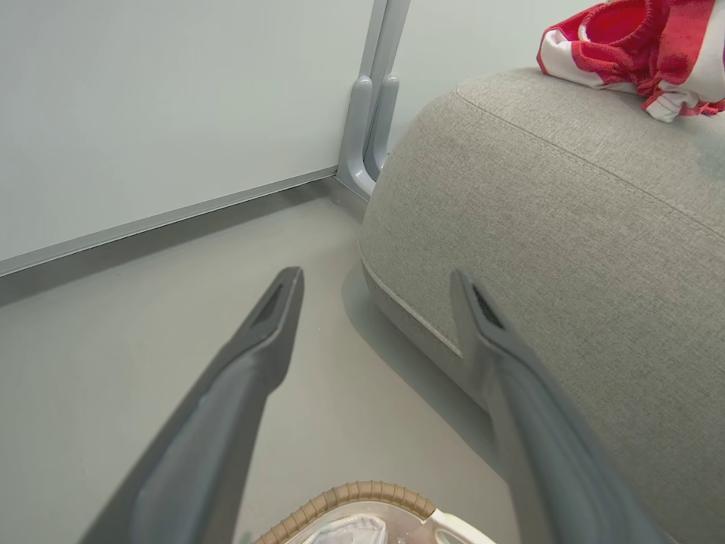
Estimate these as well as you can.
Could you estimate how far the grey baseboard strip at (109, 238) is from the camera?
about 17.4 inches
Could you estimate how far the white wall panel at (109, 113) is from the camera?
about 14.0 inches
Could you estimate how far the spot at pixel (99, 156) is from the camera?
about 14.8 inches
Could you estimate how far the spot at pixel (106, 215) is from the camera?
about 16.6 inches
Could you estimate how far the spot at pixel (101, 498) is from the camera?
about 12.4 inches
